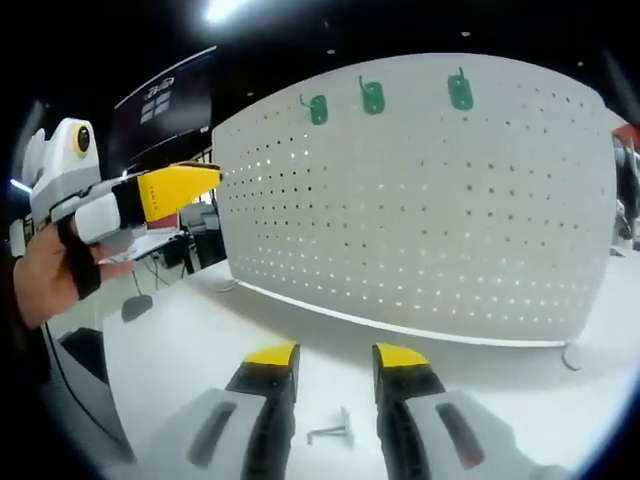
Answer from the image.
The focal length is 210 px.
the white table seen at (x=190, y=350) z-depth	24.7 centimetres
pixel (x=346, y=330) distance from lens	30.1 centimetres
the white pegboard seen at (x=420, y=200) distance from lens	21.9 centimetres
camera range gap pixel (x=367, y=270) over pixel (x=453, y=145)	10.1 centimetres
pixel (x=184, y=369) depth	20.7 centimetres
